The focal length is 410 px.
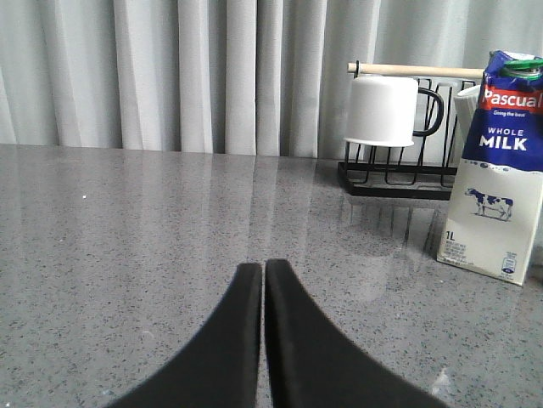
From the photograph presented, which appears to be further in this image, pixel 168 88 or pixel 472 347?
pixel 168 88

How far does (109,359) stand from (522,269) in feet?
1.149

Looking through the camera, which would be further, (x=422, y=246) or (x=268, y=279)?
(x=422, y=246)

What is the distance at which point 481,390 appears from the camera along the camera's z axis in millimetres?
262

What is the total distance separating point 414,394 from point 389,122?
515 mm

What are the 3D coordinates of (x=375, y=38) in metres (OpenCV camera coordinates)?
(0.182, -0.258, 0.737)

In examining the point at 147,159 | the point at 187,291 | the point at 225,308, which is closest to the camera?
the point at 225,308

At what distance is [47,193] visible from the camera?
54.0cm

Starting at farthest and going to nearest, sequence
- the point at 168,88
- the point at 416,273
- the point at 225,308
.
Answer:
the point at 168,88, the point at 416,273, the point at 225,308

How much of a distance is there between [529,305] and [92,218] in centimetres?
44.1

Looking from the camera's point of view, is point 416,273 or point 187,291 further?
point 416,273

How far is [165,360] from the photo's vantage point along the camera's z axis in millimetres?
272

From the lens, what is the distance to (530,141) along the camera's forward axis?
35.2cm

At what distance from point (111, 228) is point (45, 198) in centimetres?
13.5

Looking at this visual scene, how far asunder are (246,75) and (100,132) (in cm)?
29.5

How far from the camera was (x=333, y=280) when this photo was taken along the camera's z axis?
37.3 cm

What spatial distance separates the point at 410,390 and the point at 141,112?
2.438ft

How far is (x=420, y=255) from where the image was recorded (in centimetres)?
43.2

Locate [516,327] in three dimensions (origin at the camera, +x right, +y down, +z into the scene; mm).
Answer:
(189, 110, 325)

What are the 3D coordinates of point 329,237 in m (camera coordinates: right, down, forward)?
(0.064, 0.058, 0.460)

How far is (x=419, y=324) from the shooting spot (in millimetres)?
322

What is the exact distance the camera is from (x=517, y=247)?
0.377 m

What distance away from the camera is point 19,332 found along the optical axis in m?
0.291
